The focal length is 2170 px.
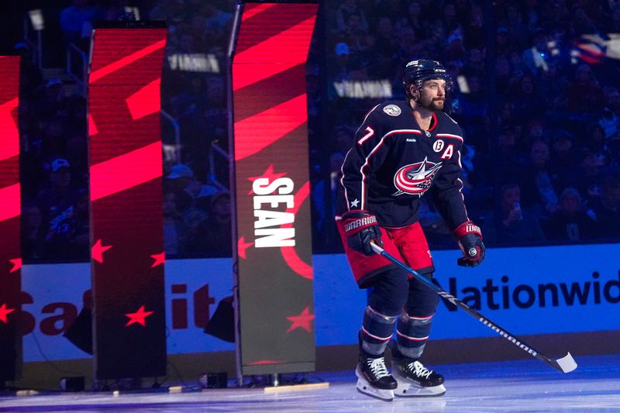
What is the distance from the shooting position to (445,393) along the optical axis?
10617mm

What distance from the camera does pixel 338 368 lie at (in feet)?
48.1

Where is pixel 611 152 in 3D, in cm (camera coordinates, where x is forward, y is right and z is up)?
(1687, 235, 42)

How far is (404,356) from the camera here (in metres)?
10.5

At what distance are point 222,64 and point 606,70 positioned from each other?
3.35m

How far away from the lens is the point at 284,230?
12.0 m

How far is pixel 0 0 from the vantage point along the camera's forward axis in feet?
49.5

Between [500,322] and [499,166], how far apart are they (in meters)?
1.52

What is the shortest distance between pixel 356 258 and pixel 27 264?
4.09 meters

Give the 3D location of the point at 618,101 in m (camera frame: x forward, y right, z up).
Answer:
(17.06, 2.43, 0.83)

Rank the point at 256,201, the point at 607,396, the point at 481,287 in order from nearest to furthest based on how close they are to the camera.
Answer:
the point at 607,396, the point at 256,201, the point at 481,287

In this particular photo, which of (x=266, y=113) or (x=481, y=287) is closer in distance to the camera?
(x=266, y=113)

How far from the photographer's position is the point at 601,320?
15687 millimetres

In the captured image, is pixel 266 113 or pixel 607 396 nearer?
pixel 607 396

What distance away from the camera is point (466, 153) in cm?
1636

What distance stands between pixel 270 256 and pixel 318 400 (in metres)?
1.50

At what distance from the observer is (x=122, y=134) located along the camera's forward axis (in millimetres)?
12117

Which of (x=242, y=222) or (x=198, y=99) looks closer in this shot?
(x=242, y=222)

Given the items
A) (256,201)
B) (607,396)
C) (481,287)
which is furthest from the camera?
(481,287)

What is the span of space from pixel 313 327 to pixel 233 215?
30.2 inches

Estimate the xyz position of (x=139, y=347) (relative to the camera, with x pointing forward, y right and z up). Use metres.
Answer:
(12.11, -0.95, -0.79)

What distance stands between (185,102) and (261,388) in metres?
4.24

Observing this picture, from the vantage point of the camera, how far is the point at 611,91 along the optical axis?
673 inches
